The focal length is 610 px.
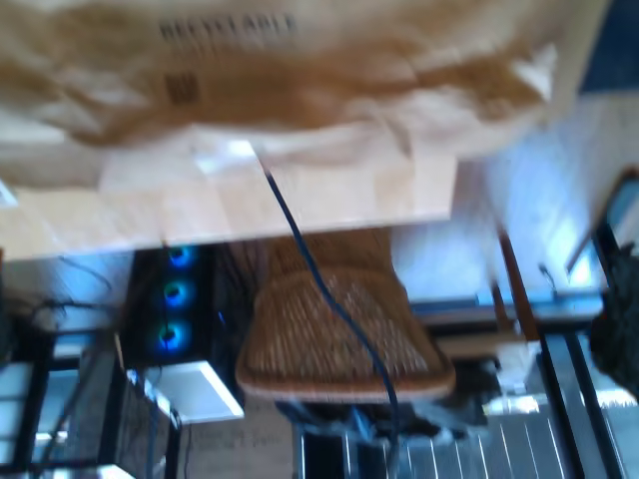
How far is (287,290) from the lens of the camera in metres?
1.553

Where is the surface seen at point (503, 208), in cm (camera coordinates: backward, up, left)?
(-207.0, 12.0, -63.3)

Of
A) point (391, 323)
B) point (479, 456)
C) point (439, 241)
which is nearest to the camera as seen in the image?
point (391, 323)

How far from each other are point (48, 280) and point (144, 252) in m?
0.495

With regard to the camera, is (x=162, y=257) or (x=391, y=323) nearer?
(x=391, y=323)

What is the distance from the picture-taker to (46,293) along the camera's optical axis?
234.4 cm

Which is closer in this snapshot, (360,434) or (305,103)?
(305,103)

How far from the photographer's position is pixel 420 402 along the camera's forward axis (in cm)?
186.2

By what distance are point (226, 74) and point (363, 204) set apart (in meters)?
0.519

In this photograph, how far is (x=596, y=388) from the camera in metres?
2.612

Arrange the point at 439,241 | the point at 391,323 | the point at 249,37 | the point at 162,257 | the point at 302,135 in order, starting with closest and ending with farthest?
the point at 249,37 → the point at 302,135 → the point at 391,323 → the point at 162,257 → the point at 439,241

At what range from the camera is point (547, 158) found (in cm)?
187.4

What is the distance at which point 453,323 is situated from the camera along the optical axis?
2140 millimetres

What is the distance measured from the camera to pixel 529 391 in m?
2.747

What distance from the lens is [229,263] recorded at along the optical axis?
84.88 inches

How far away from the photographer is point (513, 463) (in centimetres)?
277.2

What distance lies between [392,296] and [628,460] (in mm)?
1565

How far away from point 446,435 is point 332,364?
2.914ft

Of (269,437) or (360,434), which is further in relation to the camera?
(269,437)

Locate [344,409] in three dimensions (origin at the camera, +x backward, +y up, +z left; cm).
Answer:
(-201.1, -54.8, -9.2)

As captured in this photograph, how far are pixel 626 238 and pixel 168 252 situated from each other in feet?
5.300

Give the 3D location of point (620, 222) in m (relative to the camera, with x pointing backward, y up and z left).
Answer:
(-2.130, 0.075, -1.054)

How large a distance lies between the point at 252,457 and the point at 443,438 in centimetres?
76.9
